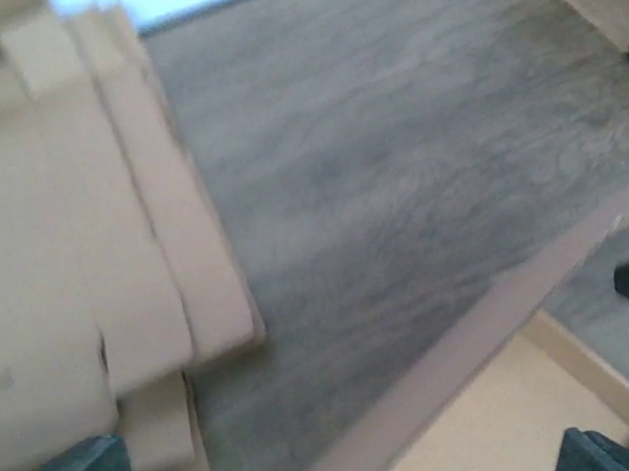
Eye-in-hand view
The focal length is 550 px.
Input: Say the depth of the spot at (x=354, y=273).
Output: 39.5 cm
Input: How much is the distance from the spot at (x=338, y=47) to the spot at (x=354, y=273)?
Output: 24.0 cm
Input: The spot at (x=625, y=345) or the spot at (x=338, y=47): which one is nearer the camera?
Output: the spot at (x=625, y=345)
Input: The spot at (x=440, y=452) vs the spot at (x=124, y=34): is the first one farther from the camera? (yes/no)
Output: no
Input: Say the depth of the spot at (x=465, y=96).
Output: 48.0 cm
